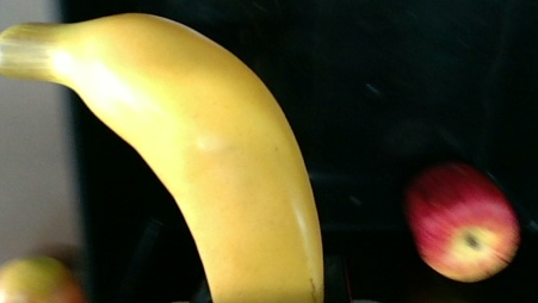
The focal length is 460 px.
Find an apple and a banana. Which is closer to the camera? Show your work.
Apple: at (462, 218), depth ~ 29.6 cm
Banana: at (197, 113), depth ~ 12.0 cm
Depths: 12.0 < 29.6
Closer to the camera: banana
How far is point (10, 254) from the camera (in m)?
0.339
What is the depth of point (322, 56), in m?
0.302
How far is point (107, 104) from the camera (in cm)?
12.5
